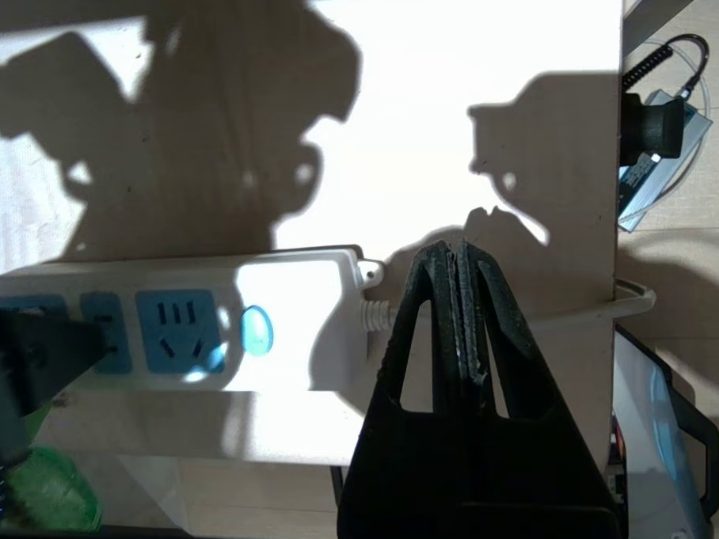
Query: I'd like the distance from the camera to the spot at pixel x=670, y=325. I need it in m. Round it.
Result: About 0.94 m.
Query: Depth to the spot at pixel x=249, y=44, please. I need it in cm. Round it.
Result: About 23 cm.
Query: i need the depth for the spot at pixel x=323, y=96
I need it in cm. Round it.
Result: About 23 cm.
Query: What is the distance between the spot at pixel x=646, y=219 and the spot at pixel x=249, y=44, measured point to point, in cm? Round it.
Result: About 88 cm.
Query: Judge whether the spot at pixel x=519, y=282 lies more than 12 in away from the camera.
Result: No.
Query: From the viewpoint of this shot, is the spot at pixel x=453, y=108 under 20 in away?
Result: Yes.
